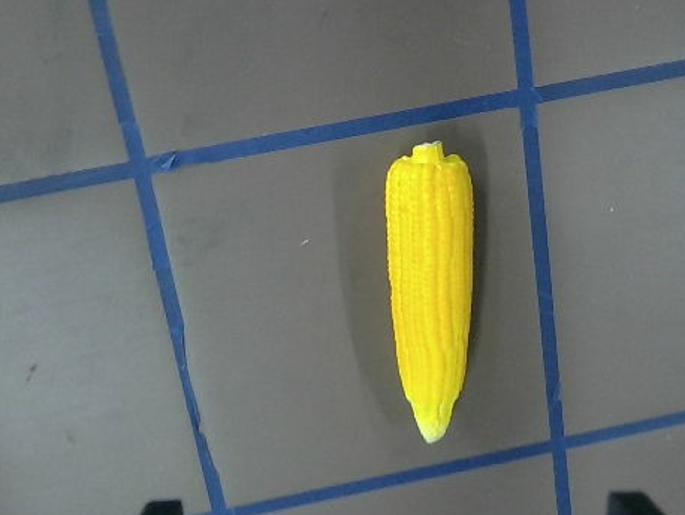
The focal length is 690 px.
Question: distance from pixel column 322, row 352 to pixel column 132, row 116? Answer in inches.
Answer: About 7.4 in.

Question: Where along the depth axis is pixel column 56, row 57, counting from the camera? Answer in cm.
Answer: About 39.3 cm.

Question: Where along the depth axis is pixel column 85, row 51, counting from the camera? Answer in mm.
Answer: About 394 mm.

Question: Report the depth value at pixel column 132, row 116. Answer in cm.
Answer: About 40.5 cm.

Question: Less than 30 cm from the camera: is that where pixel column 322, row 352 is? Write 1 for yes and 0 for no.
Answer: 0

